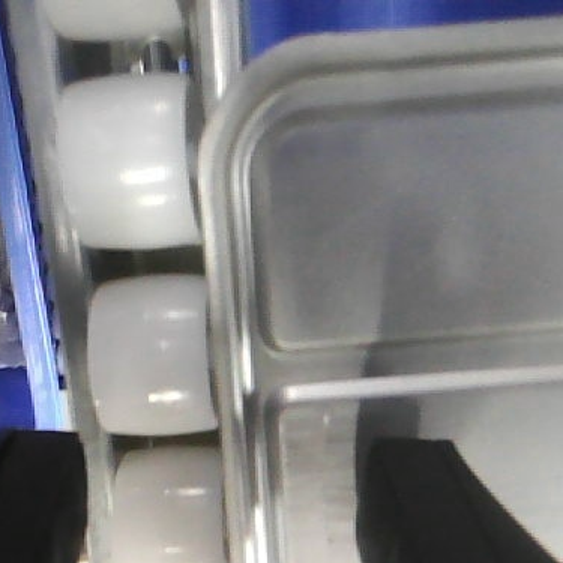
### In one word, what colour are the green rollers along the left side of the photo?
White

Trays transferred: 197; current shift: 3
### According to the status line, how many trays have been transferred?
197 trays

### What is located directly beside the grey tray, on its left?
A row of rollers is located directly to the left of the grey tray.

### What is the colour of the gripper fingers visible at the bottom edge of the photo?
Black

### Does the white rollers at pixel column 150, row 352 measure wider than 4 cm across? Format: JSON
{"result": false}

